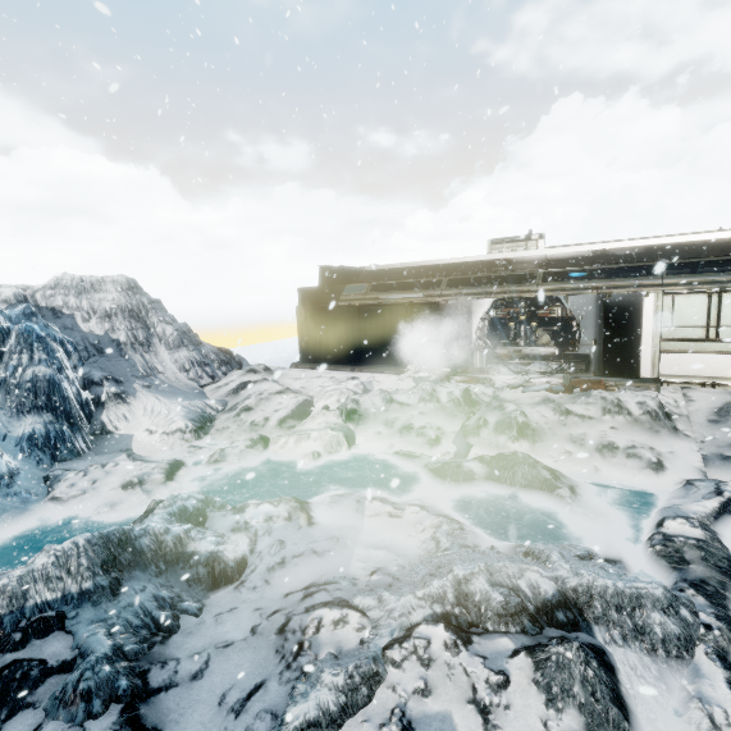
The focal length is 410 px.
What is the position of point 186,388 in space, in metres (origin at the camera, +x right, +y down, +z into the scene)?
(-7.25, 0.92, 16.42)

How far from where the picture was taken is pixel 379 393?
13406 mm

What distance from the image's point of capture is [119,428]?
13.0 m

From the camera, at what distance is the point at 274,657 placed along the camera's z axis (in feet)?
15.8

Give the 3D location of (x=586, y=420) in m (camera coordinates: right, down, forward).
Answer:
(5.67, 1.40, 10.66)

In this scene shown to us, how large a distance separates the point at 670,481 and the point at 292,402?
398 inches

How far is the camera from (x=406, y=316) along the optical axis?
1692cm

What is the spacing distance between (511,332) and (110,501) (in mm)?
18811

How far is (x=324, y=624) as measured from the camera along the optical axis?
5.08m

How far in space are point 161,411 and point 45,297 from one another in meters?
8.41

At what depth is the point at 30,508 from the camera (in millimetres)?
8863

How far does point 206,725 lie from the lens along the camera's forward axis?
4.17 meters

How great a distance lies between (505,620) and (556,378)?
10.1 metres

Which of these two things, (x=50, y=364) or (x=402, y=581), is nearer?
(x=402, y=581)

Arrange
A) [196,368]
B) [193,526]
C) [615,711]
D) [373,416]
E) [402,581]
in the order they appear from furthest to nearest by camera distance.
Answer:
[196,368]
[373,416]
[193,526]
[402,581]
[615,711]

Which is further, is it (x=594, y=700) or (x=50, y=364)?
(x=50, y=364)

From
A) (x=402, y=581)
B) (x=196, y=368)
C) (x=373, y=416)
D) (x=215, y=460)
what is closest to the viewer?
(x=402, y=581)

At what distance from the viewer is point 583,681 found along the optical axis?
4150mm

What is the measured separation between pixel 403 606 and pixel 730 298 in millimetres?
12750

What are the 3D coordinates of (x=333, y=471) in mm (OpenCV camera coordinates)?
(-847, 2770, 10774)

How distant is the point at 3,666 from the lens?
14.4 ft

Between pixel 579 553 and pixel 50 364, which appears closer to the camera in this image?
pixel 579 553

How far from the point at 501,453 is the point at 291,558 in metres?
5.37
